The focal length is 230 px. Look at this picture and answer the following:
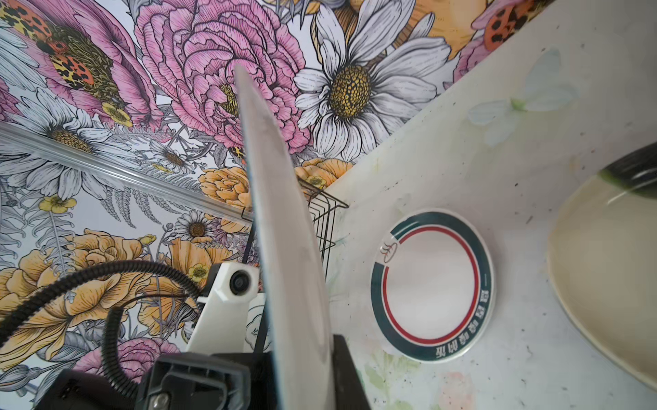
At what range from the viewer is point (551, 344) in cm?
19.6

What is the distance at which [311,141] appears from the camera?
1.824ft

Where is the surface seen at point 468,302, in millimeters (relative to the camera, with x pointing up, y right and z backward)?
(-86, 158, -247)

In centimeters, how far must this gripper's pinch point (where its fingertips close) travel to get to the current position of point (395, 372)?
28.2

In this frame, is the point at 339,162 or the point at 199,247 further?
the point at 199,247

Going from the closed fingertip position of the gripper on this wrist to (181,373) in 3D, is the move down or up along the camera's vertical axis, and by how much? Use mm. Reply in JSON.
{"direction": "down", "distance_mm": 29}

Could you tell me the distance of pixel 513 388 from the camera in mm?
208

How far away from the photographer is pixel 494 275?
0.742 ft

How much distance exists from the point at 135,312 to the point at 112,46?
24.61 inches

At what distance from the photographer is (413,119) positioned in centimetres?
45.0

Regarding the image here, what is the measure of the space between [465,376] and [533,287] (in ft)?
0.359

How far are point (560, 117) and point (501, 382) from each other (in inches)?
10.25

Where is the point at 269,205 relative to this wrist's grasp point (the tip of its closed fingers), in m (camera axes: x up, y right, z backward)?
(0.054, -0.015, 0.025)

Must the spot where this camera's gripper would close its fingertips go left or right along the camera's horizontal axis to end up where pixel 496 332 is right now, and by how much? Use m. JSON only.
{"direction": "right", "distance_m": 0.177}

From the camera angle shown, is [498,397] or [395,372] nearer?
[498,397]

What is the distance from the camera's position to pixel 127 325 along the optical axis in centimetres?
64.9

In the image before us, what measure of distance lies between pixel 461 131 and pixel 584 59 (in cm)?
12.7

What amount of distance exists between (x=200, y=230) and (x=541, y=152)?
35.42 inches

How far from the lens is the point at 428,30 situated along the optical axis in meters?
0.341

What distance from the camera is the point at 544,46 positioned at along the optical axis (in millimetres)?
280

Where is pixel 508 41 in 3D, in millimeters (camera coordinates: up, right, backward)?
(233, 264, -325)

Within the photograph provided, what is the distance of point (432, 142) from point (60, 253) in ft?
3.130

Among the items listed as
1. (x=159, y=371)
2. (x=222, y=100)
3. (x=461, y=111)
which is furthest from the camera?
(x=222, y=100)

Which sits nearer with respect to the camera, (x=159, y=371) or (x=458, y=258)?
(x=159, y=371)

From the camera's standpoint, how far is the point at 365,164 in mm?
552

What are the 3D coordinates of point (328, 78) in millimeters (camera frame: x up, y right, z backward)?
(238, 12, -421)

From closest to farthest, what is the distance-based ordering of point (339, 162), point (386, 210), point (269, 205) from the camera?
point (269, 205) → point (386, 210) → point (339, 162)
